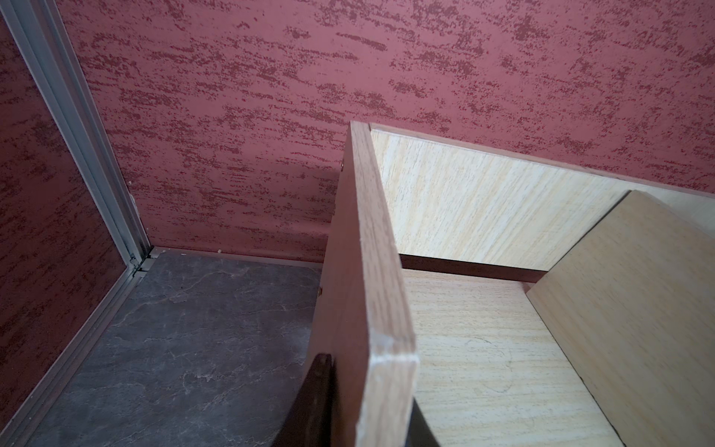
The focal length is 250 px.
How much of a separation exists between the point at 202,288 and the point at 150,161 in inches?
8.35

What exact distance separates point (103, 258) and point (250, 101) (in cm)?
36.3

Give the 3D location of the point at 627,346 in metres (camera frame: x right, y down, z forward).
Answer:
(0.175, 0.075, 0.160)

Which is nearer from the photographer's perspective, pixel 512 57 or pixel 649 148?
pixel 512 57

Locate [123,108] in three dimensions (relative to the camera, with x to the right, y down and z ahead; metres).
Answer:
(-0.326, -0.149, 0.352)

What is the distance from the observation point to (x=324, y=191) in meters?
0.46

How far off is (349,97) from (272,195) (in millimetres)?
210

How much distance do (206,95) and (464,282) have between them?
0.39 metres

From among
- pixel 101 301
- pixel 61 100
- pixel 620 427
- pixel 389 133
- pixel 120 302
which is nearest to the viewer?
pixel 389 133

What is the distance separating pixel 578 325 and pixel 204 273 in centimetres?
52.2

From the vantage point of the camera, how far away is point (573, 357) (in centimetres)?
18.7

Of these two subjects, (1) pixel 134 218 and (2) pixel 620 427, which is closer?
(2) pixel 620 427

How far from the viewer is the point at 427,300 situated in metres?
0.21

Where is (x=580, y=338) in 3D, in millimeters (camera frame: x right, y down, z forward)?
(167, 81, 184)

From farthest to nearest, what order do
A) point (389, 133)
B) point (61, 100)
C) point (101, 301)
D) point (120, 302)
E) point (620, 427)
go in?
point (101, 301), point (120, 302), point (61, 100), point (620, 427), point (389, 133)

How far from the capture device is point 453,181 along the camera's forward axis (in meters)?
0.16

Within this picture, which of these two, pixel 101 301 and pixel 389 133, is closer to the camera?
pixel 389 133

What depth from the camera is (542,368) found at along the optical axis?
0.18m

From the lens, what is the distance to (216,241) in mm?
513

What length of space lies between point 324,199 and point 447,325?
32.2 centimetres

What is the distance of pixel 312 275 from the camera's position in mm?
510

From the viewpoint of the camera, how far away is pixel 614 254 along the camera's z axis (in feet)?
0.56

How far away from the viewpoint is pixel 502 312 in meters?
0.21
